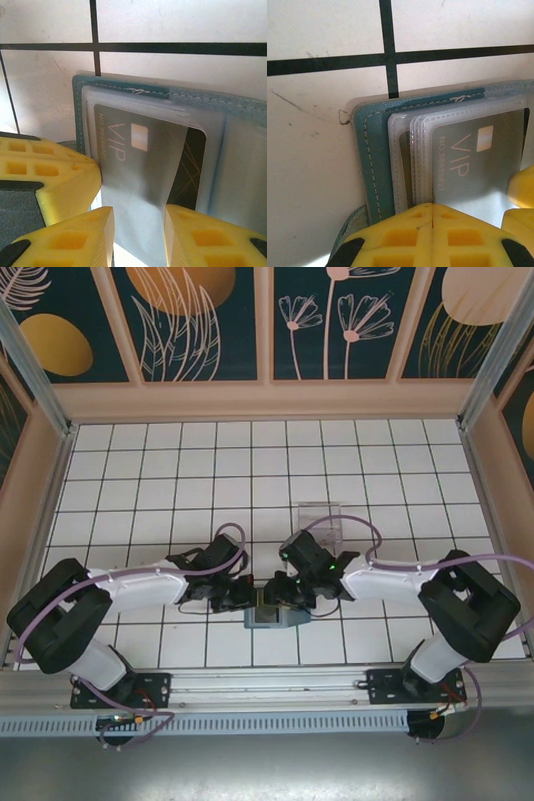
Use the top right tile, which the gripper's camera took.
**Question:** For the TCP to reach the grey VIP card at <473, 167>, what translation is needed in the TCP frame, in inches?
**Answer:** Right 0.7 inches, up 0.7 inches, forward 0.4 inches

